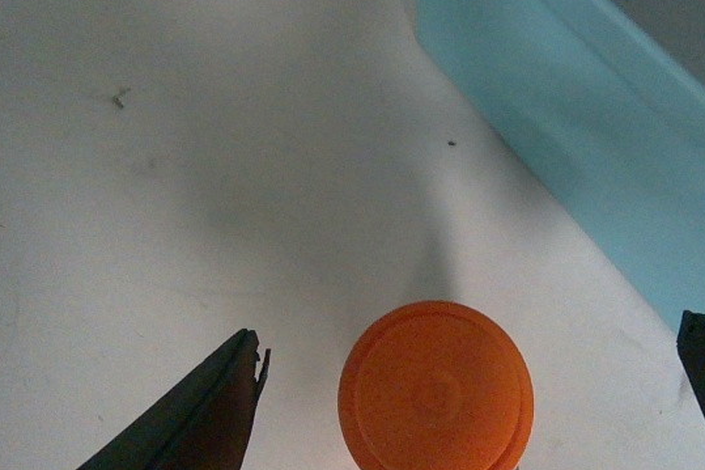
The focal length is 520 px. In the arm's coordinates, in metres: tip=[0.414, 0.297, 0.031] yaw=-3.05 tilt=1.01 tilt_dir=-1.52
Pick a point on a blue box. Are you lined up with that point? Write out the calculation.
Blue box: pixel (615, 157)
Spot straight below the gripper: (432, 359)
Gap right in the image ≈ 0.065 m
Gap up in the image ≈ 0.073 m
Image right, in the arm's axes = (cos(yaw), sin(yaw)) = (cos(-3.05), sin(-3.05)) = (-0.996, -0.091)
Image up, in the arm's axes = (-sin(yaw), cos(yaw)) = (0.091, -0.996)
Move = gap right × image right + gap up × image up = 0.065 × (-0.996, -0.091) + 0.073 × (0.091, -0.996) = (-0.058, -0.079) m
Goal = tip + move = (0.414, 0.297) + (-0.058, -0.079) = (0.356, 0.218) m
Distance to move = √((-0.058)² + (-0.079)²) = 0.098 m
Lined up (within 0.02 m)? 0.098 ≥ 0.02, so no
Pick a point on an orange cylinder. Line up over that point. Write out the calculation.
Orange cylinder: pixel (437, 399)
Spot straight below the gripper: (432, 359)
Gap right in the image ≈ 0.001 m
Gap up in the image ≈ -0.009 m
Image right, in the arm's axes = (cos(yaw), sin(yaw)) = (cos(-3.05), sin(-3.05)) = (-0.996, -0.091)
Image up, in the arm's axes = (-sin(yaw), cos(yaw)) = (0.091, -0.996)
Move = gap right × image right + gap up × image up = 0.001 × (-0.996, -0.091) + (-0.009) × (0.091, -0.996) = (-0.002, 0.009) m
Goal = tip + move = (0.414, 0.297) + (-0.002, 0.009) = (0.412, 0.306) m
Distance to move = √((-0.002)² + 0.009²) = 0.009 m
Already lined up (within 0.02 m)? 0.009 < 0.02, so yes
